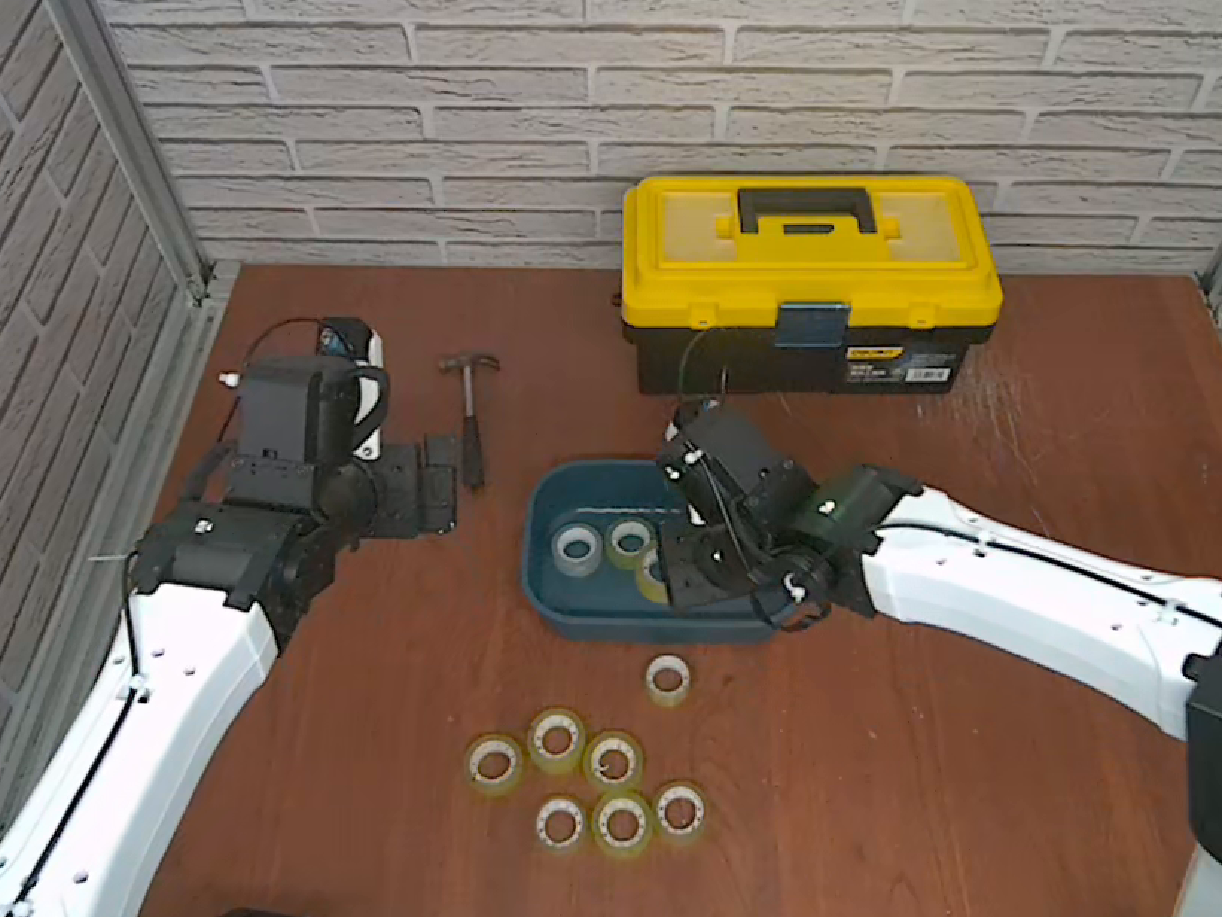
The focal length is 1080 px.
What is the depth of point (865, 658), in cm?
95.1
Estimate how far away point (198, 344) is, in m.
1.18
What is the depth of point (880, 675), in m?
0.93
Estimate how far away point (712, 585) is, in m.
0.77
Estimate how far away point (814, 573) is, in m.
0.61
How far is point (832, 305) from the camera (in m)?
1.00
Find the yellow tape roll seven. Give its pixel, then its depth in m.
(558, 822), 0.848 m
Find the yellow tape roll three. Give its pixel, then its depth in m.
(558, 737), 0.889 m
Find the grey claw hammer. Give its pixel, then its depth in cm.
(463, 363), 112.9 cm
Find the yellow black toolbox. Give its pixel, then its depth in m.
(730, 283), 1.005 m
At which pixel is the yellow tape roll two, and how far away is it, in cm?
(491, 764), 87.5 cm
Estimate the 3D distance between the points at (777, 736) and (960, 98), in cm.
65.2
